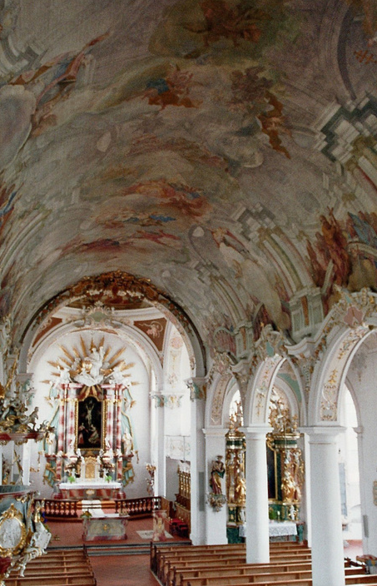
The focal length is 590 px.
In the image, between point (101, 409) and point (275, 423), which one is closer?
point (275, 423)

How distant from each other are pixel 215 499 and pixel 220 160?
13.6 m

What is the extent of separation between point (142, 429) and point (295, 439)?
481 inches

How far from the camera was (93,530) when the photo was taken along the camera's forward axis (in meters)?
23.8

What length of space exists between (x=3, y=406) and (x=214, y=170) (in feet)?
21.9

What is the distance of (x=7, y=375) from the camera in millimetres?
17280

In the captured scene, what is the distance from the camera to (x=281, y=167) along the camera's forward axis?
12012 millimetres

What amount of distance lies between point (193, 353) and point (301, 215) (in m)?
10.8

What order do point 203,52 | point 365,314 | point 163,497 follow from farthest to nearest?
point 163,497 → point 365,314 → point 203,52

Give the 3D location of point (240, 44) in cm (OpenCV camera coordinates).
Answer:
(74, -361, 882)

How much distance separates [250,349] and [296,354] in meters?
3.31

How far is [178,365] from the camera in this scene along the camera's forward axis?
3056cm

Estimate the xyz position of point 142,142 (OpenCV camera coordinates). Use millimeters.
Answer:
(-928, -3009, 11981)

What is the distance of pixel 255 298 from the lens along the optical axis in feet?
56.3

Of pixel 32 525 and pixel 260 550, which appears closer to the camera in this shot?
pixel 32 525

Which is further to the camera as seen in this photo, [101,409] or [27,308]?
[101,409]

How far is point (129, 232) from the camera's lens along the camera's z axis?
1797cm

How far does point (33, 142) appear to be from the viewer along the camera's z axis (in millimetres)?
9520

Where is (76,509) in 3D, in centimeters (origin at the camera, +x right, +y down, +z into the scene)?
(-560, 1085, 2883)

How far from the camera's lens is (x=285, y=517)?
2316 centimetres

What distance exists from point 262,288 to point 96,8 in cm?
1033

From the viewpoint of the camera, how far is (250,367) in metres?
18.4

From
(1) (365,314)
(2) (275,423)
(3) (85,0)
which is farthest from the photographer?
(2) (275,423)
